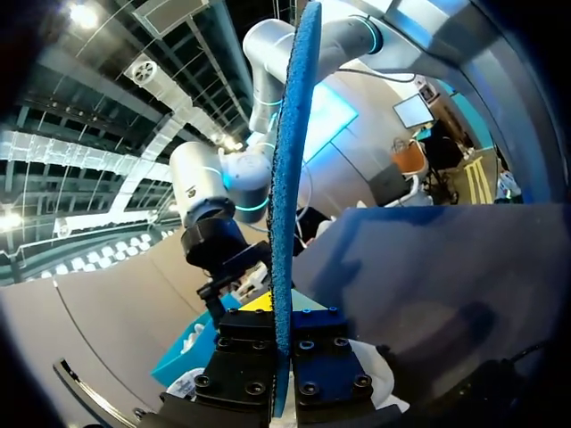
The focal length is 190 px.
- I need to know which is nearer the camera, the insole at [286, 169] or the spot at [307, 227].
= insole at [286, 169]
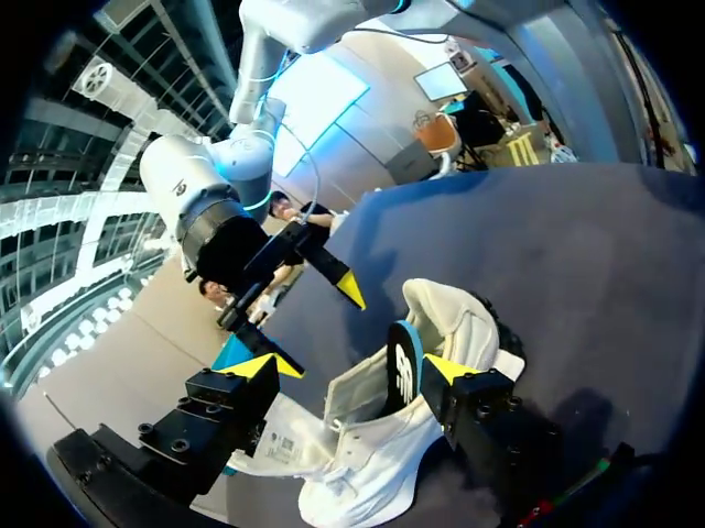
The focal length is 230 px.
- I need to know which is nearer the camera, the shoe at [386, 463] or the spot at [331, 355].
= shoe at [386, 463]
